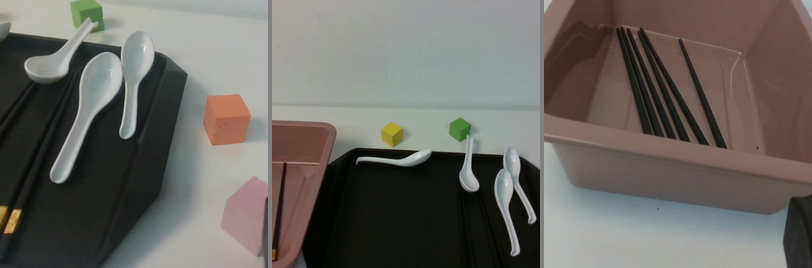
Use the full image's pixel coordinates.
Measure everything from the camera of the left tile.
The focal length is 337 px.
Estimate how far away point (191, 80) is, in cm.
42.3
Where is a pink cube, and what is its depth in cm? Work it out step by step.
Position in the image: (248, 216)
Edge pixels: (237, 241), (259, 180)
Apparent size = sqrt((259 - 237)^2 + (241 - 180)^2) = 65 px
Real size: about 4.9 cm
Distance from the camera = focal length * real size / apparent size = 337 * 4.9 / 65 = 25.4 cm
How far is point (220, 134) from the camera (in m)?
0.325
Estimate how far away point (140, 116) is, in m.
0.360
